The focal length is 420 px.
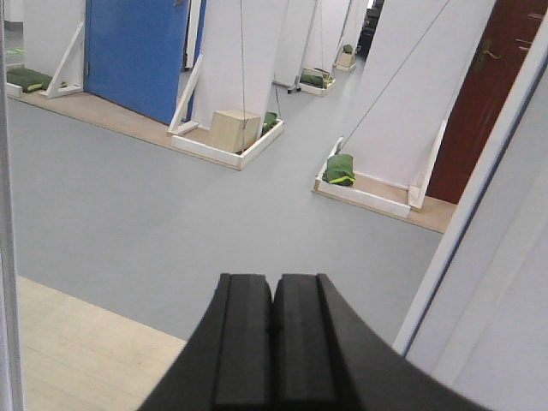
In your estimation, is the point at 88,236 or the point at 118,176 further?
the point at 118,176

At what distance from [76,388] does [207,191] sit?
141.6 cm

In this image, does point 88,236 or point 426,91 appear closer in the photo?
point 88,236

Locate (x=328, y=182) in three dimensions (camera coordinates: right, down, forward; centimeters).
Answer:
(35.7, -5.6, 276.9)

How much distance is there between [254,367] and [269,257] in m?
1.95

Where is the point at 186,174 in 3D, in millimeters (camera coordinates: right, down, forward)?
(-545, -107, 2647)

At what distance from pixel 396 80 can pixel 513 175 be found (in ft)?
8.97

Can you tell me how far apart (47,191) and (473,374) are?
2157 millimetres

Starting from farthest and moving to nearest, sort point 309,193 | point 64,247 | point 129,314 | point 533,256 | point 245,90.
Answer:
point 245,90 > point 309,193 > point 64,247 > point 129,314 > point 533,256

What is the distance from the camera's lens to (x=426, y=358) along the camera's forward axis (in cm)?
49.0

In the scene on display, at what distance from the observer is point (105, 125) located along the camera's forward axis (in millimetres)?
3065

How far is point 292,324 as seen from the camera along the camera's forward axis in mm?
89

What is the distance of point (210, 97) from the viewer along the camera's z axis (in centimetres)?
330.7

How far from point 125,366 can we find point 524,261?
1202mm

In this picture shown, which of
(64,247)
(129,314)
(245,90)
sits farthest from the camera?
(245,90)

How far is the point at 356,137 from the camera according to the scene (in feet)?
10.40

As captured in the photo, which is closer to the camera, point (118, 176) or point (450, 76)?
point (118, 176)

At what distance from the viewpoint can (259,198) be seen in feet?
8.36

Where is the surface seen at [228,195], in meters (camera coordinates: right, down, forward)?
(-0.268, 0.025, 2.498)

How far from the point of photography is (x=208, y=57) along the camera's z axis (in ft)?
10.48

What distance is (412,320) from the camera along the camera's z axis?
0.50 metres

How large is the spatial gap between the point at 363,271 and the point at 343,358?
2067mm

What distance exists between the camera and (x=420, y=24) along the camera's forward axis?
2782 millimetres
